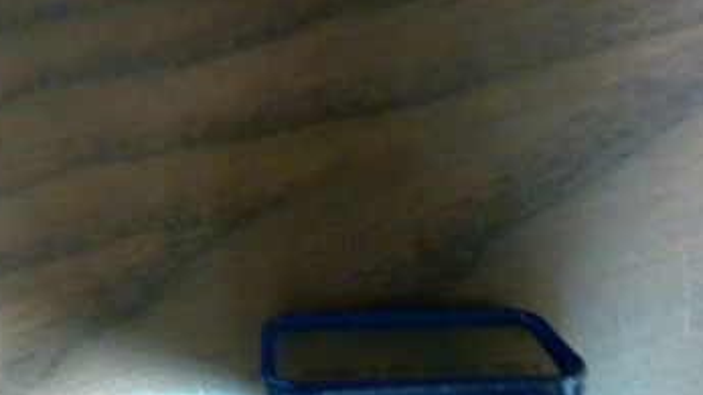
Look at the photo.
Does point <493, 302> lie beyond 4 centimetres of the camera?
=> Yes
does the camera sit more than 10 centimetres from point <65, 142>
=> No
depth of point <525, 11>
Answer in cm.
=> 8.7 centimetres
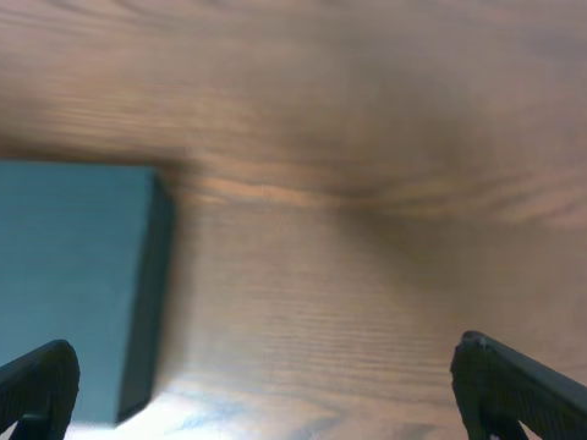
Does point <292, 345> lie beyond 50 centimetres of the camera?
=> No
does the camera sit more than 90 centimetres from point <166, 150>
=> No
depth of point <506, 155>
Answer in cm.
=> 41.7 centimetres
